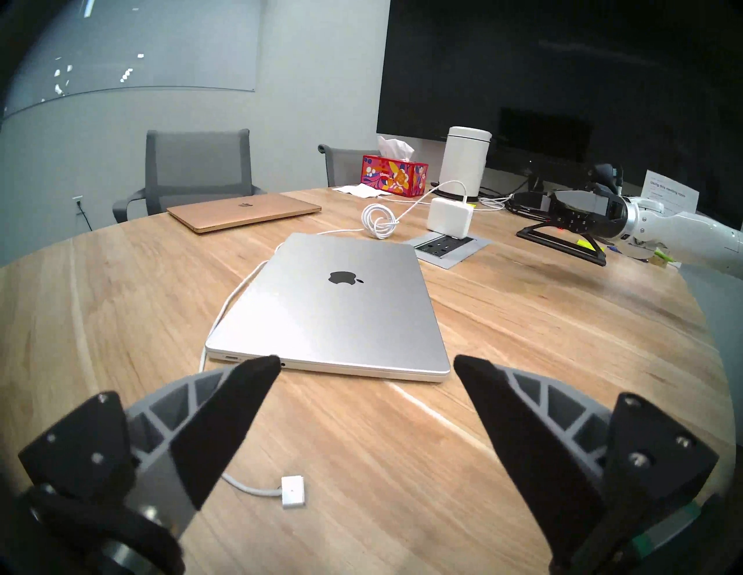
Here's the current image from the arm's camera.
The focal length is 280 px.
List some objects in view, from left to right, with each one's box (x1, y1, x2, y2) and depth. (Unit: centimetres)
1. gray mesh chair: [113, 129, 265, 223]; 111.8 cm
2. rose gold laptop: [167, 194, 321, 233]; 54.6 cm
3. white charging cable: [199, 180, 467, 497]; 57.5 cm
4. silver laptop: [206, 233, 450, 382]; 31.6 cm
5. gray mesh chair: [318, 144, 380, 187]; 112.7 cm
6. red tissue box: [361, 155, 428, 197]; 99.3 cm
7. white charging cable: [380, 194, 513, 212]; 108.3 cm
8. white power adapter: [427, 198, 474, 239]; 61.8 cm
9. white cylindrical canister: [439, 126, 492, 201]; 100.2 cm

